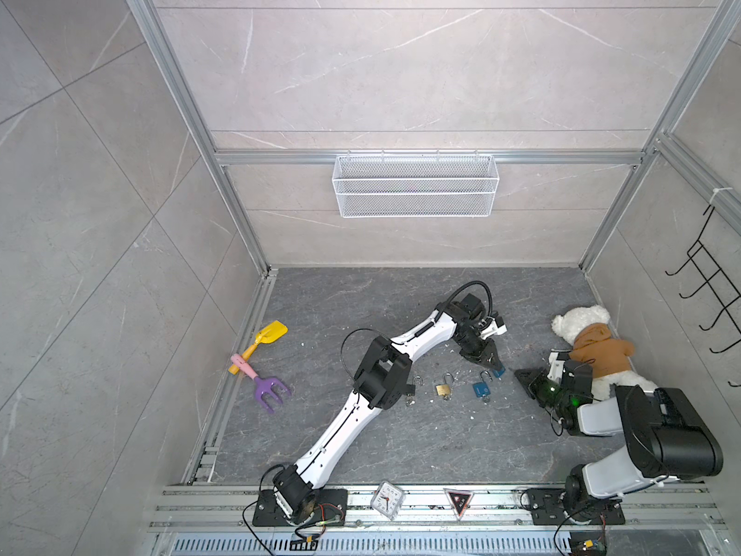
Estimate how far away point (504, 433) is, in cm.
86.1
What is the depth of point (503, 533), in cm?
72.3
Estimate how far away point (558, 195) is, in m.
1.05
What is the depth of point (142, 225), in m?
0.71
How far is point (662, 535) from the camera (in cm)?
72.5
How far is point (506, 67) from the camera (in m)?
0.79
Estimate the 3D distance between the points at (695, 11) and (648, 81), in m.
0.13
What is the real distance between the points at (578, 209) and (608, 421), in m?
0.73
